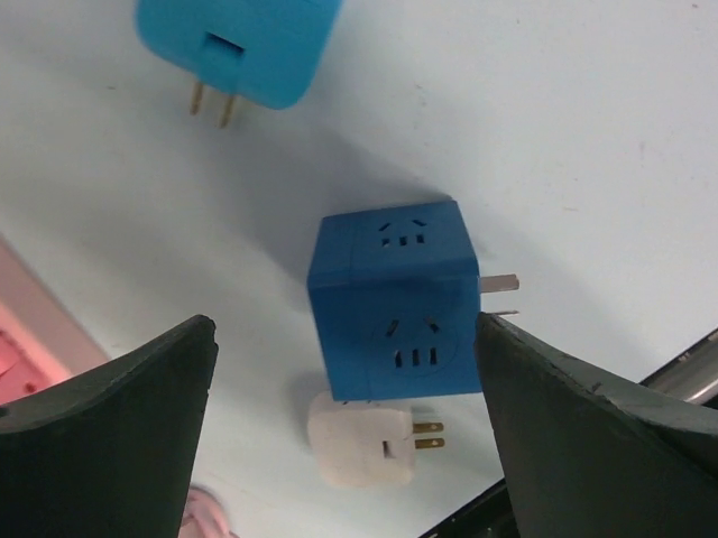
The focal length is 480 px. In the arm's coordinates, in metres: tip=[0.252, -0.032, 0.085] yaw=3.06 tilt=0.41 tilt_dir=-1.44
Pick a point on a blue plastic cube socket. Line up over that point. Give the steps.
Blue plastic cube socket: at (393, 283)
Going straight down, the gripper lands at: (349, 296)
Offset right in the picture ~ 0.015 m
Offset up in the picture ~ 0.005 m
Picture right, in the arm's axes = (cos(yaw), sin(yaw)) = (cos(3.06), sin(3.06)) = (-0.997, 0.082)
Picture up, in the arm's axes = (-sin(yaw), cos(yaw)) = (-0.082, -0.997)
Move = offset right * picture right + offset up * picture up = 0.015 * (-0.997, 0.082) + 0.005 * (-0.082, -0.997) = (-0.015, -0.004) m
Target = tip + move = (0.252, -0.032) + (-0.015, -0.004) = (0.237, -0.036) m
Distance to move = sqrt((-0.015)**2 + (-0.004)**2) = 0.016 m
Lined up before moving (within 0.02 m)? 0.016 < 0.02, so yes
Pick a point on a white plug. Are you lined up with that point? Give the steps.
White plug: at (364, 442)
Going straight down, the gripper lands at: (349, 296)
Offset right in the picture ~ 0.004 m
Offset up in the picture ~ -0.122 m
Picture right, in the arm's axes = (cos(yaw), sin(yaw)) = (cos(3.06), sin(3.06)) = (-0.997, 0.082)
Picture up, in the arm's axes = (-sin(yaw), cos(yaw)) = (-0.082, -0.997)
Move = offset right * picture right + offset up * picture up = 0.004 * (-0.997, 0.082) + (-0.122) * (-0.082, -0.997) = (0.006, 0.122) m
Target = tip + move = (0.252, -0.032) + (0.006, 0.122) = (0.258, 0.090) m
Distance to move = sqrt(0.006**2 + 0.122**2) = 0.122 m
Lined up (within 0.02 m)? 0.122 >= 0.02, so no
